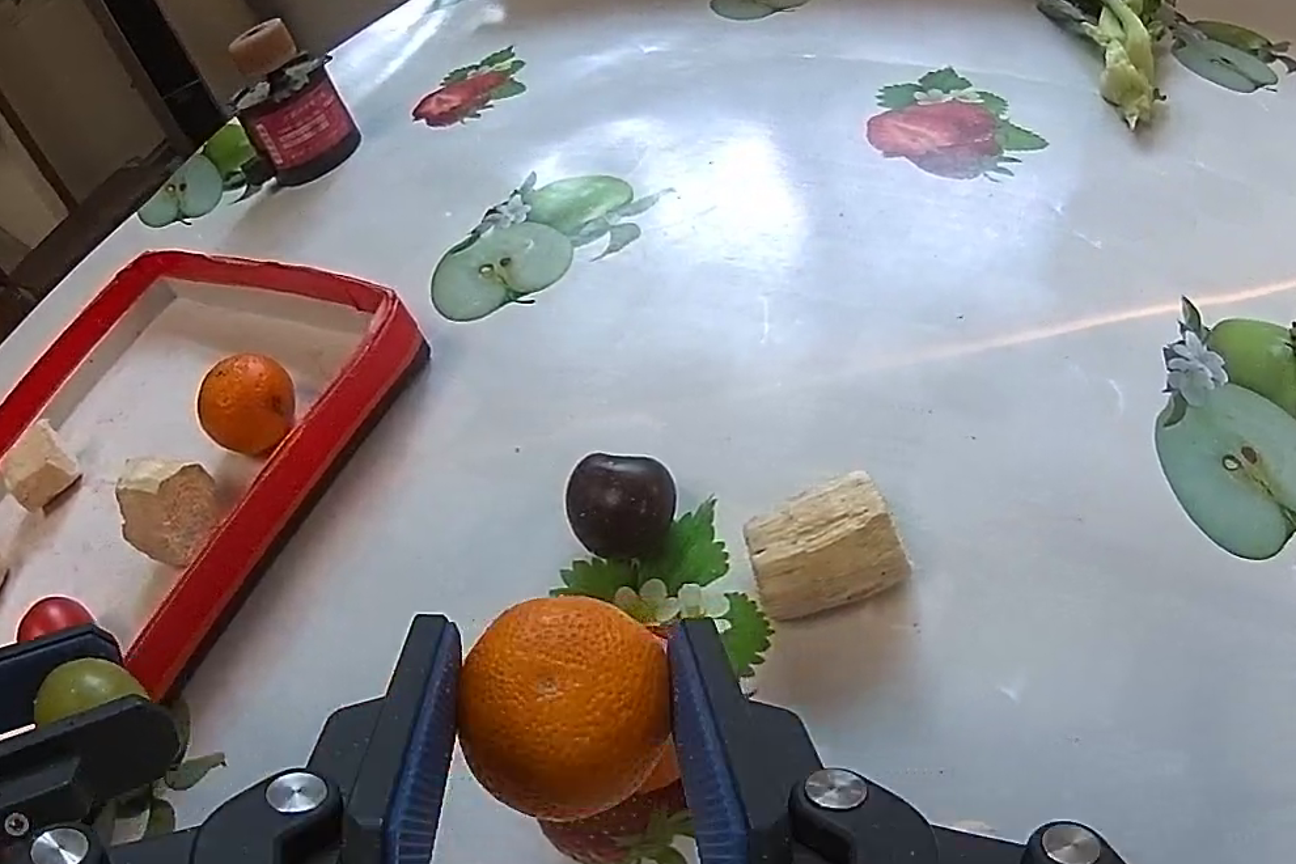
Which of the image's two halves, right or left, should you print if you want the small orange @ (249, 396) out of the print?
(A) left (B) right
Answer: B
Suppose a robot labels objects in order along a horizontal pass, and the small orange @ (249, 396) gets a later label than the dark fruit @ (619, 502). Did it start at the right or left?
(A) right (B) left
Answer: A
